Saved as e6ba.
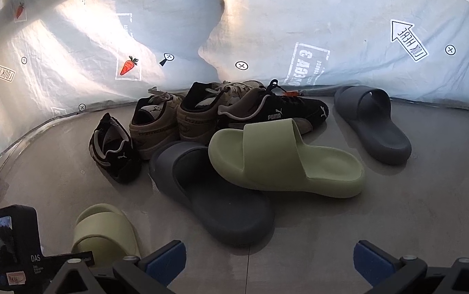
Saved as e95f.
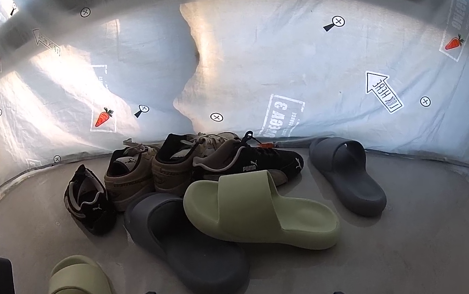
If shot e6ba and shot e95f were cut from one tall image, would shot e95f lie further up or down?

up

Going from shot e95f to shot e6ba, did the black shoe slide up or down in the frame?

up

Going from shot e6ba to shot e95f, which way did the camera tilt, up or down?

up

